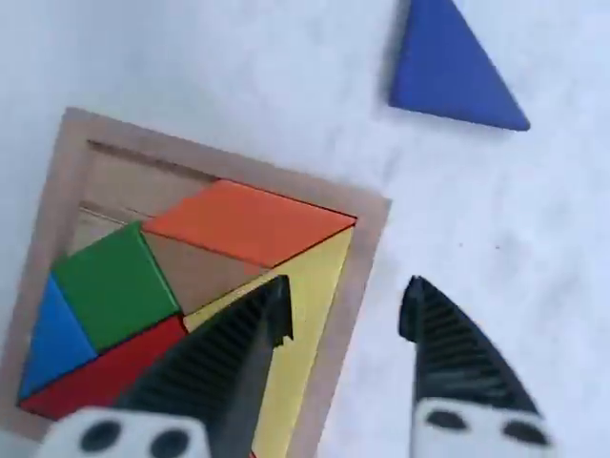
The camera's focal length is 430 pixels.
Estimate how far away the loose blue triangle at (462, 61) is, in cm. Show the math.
Actual span ≈ 3.0 cm
Edges: (452, 118), (469, 27)
Apparent span = √((469 - 452)² + (118 - 27)²) = 93 px
Depth = focal length · actual span / apparent span = 430 · 3.0 / 93 = 13.9 cm
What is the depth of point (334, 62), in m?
0.151
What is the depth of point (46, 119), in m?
0.157
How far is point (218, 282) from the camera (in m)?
0.148
